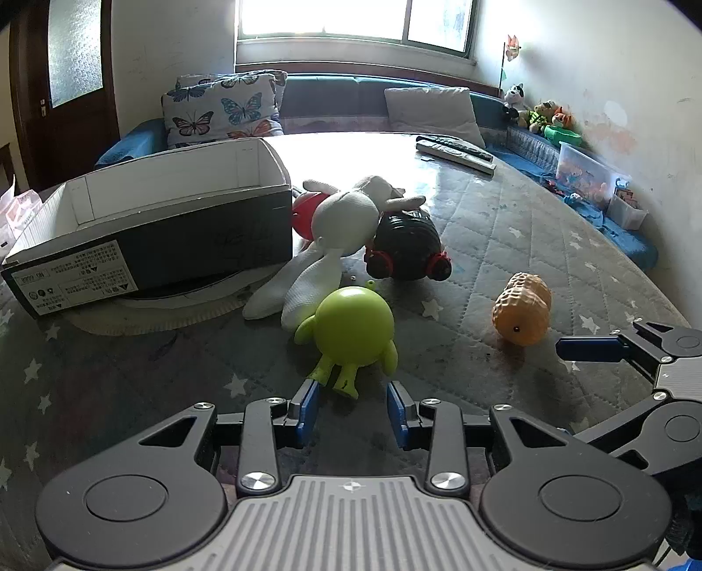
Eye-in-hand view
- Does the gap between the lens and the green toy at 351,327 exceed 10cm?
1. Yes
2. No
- 1
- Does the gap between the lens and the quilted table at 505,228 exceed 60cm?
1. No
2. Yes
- 1
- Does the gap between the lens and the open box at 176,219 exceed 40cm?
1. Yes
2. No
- 2
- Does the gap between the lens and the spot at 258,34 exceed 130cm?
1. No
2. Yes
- 2
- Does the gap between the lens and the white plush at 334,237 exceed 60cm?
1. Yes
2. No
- 2
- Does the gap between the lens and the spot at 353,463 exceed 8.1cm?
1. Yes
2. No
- 1
